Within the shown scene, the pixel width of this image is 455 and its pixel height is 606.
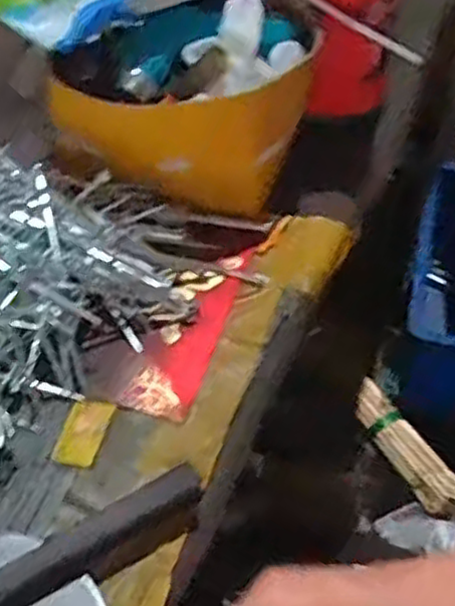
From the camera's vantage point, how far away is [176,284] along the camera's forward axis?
0.488 meters

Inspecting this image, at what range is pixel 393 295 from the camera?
3.292 feet

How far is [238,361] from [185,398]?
39mm

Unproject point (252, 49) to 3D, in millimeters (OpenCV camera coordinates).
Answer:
(15, -168, 518)

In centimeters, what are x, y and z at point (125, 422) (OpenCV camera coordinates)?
(-5.9, 7.0, 41.8)

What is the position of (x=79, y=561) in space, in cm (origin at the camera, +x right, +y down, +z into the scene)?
(-7.4, 12.9, 35.4)

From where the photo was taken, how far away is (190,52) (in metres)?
0.515

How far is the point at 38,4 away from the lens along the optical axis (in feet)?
1.568

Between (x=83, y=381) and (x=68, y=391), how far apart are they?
0.011 meters

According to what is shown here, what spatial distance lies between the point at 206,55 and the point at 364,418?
0.442 metres

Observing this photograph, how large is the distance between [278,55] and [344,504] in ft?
1.762

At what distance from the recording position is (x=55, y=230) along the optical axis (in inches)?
18.11

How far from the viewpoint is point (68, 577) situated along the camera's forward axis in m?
0.349

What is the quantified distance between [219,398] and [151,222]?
0.149m

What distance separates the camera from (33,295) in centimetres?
43.0

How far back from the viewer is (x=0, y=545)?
14.14 inches

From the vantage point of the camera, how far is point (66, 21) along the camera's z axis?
46.0cm

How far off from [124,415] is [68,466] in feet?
0.143
